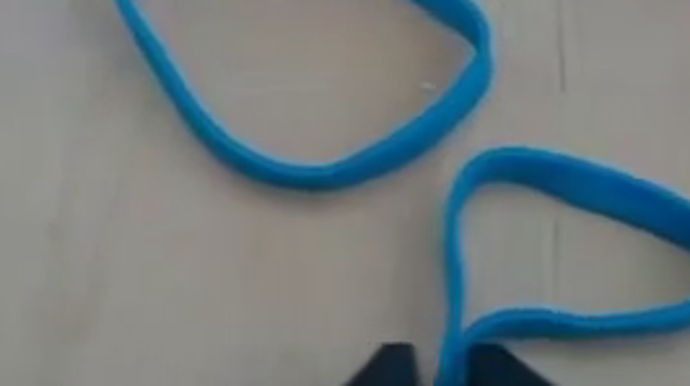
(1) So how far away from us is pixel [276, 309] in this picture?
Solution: about 10.1 cm
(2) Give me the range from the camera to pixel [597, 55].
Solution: about 11.8 cm
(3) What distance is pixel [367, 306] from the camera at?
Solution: about 10.1 cm
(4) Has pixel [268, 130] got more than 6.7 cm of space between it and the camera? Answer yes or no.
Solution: yes
